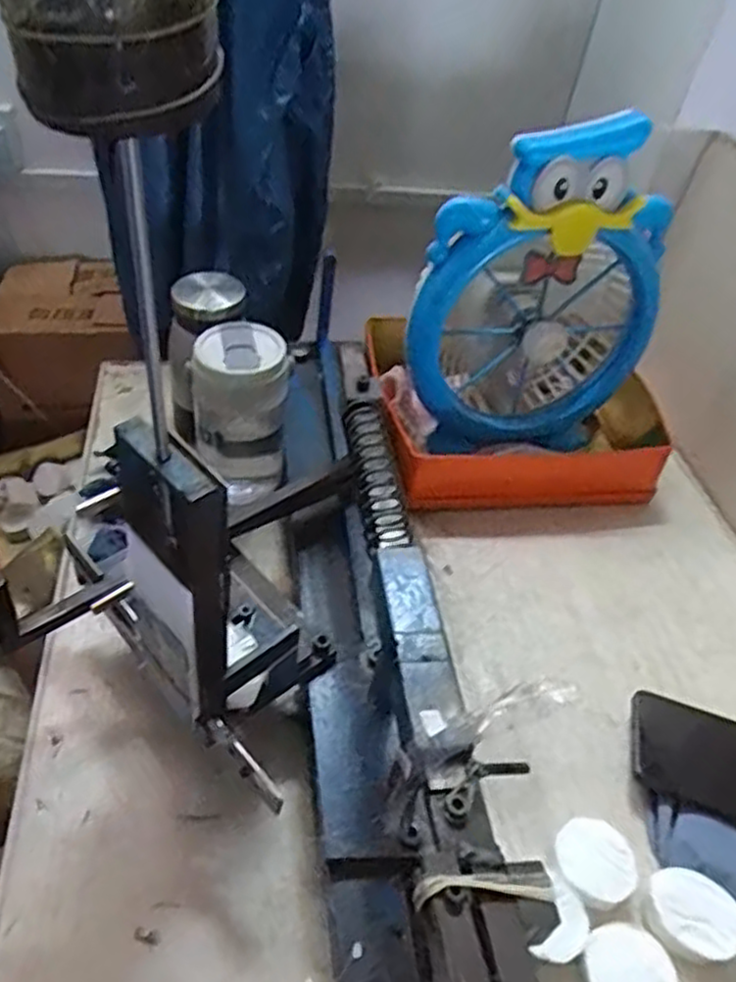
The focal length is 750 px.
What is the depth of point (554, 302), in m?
0.630
